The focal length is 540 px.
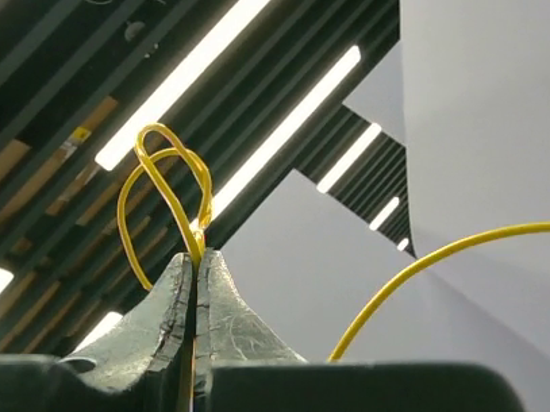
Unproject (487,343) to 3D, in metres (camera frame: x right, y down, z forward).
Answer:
(0.284, 0.186, 0.753)

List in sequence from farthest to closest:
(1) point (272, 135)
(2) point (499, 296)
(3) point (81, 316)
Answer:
(1) point (272, 135) → (3) point (81, 316) → (2) point (499, 296)

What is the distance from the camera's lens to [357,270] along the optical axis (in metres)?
0.768

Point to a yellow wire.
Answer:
(168,180)

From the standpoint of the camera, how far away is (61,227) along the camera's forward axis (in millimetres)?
1338

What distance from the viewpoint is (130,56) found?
124.6 cm

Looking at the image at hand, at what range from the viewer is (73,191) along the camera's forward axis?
134.5 centimetres

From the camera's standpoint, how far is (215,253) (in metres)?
0.142

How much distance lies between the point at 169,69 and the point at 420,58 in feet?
3.498

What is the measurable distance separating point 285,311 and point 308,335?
4.6cm

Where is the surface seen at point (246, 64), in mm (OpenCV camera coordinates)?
(-87, -426, 1596)

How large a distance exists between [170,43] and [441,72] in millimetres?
1117

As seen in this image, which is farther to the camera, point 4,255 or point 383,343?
point 4,255

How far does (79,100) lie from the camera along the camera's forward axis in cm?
121.7

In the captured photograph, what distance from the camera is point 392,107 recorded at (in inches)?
31.66

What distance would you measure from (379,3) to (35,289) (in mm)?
1507

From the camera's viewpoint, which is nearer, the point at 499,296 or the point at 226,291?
the point at 226,291

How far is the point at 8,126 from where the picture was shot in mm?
1099
